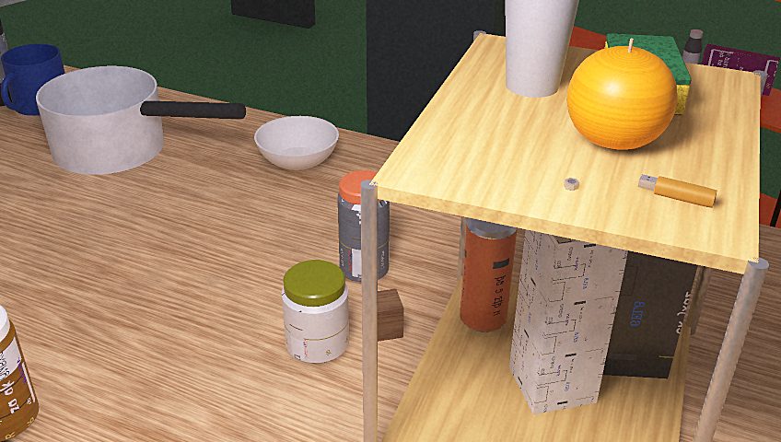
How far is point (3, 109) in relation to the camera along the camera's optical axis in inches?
55.18

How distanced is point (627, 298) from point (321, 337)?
312mm

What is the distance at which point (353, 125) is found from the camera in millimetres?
3260

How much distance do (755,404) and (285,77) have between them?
2.965 meters

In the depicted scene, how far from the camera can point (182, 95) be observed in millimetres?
1450

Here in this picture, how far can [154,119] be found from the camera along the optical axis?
125.5 cm

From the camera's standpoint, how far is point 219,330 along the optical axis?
3.146 feet

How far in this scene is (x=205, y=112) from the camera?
116.6cm

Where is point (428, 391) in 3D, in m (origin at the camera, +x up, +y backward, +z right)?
(-0.174, -0.868, 0.039)

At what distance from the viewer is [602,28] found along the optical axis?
161.85 inches

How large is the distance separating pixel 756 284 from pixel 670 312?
0.970 ft

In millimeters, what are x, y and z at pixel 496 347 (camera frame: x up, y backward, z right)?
(-137, -924, 115)

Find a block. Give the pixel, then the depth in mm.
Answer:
(390, 315), 929 mm

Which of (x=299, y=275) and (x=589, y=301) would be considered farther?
(x=299, y=275)

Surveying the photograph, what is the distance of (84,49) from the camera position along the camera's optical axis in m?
3.839

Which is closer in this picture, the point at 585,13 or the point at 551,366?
the point at 551,366

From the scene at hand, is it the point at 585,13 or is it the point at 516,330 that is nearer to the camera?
the point at 516,330

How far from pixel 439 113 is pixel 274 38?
3.390 meters

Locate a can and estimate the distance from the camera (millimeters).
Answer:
(486, 274), 894 millimeters
